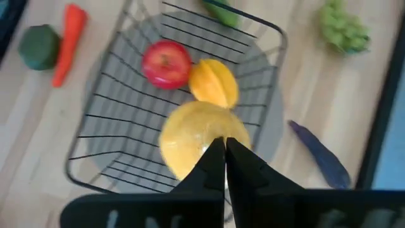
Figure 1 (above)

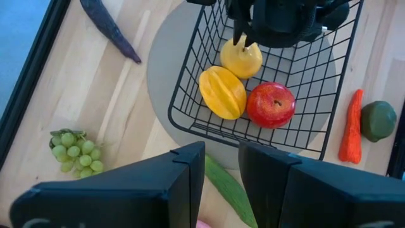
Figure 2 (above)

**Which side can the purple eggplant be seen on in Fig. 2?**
Left

